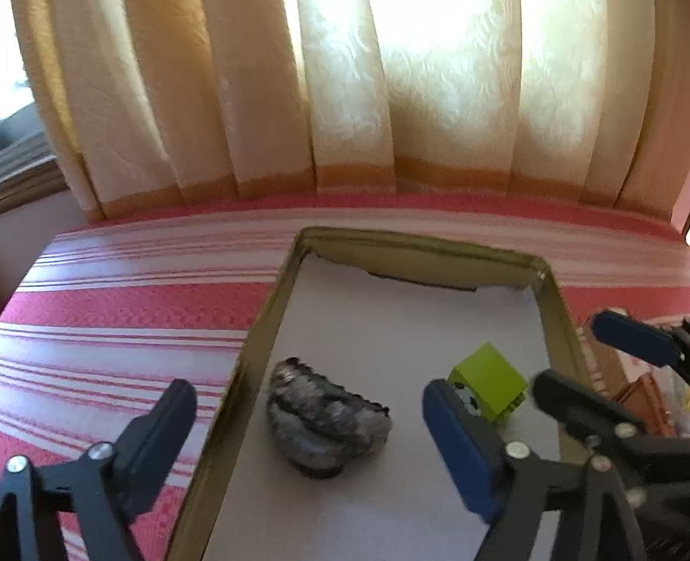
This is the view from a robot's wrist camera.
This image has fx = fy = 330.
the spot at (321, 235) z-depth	0.242 m.
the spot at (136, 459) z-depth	0.058 m.
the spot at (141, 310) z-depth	0.240 m.
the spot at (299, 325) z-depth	0.217 m.
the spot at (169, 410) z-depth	0.078 m.
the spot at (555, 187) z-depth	0.394 m.
